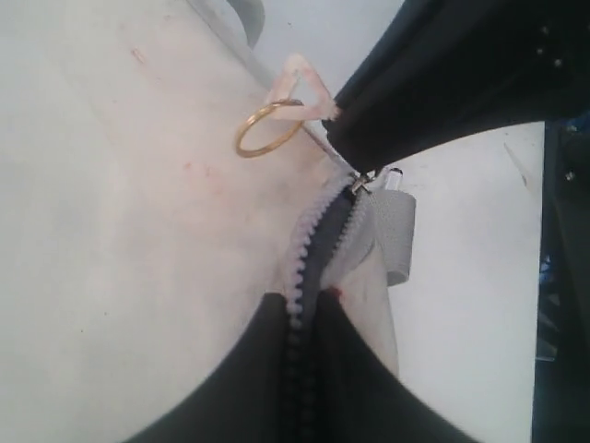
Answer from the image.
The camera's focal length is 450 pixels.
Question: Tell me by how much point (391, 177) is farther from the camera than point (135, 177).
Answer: 102 millimetres.

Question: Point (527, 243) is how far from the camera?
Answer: 425 millimetres.

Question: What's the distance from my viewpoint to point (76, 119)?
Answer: 303 millimetres.

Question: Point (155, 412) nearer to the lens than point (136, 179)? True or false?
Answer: True.

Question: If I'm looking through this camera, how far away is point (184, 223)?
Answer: 299 millimetres.

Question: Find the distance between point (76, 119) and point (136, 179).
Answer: 56 millimetres.

